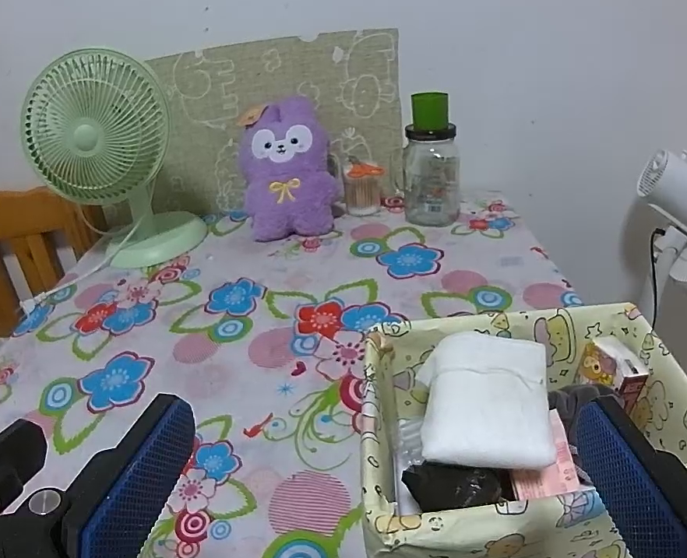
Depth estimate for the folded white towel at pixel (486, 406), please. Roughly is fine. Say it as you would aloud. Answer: two hundred forty-two millimetres
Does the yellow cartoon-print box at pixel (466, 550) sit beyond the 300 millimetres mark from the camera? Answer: no
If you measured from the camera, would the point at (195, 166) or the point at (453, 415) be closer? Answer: the point at (453, 415)
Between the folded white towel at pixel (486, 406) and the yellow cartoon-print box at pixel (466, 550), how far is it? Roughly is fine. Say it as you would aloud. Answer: eighty-one millimetres
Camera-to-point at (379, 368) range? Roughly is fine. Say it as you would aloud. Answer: two hundred ninety-eight millimetres
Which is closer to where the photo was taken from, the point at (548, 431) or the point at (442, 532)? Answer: the point at (442, 532)
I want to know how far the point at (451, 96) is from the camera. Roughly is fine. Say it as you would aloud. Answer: seven hundred thirty millimetres
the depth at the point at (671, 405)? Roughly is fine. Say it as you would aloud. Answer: two hundred thirty-five millimetres
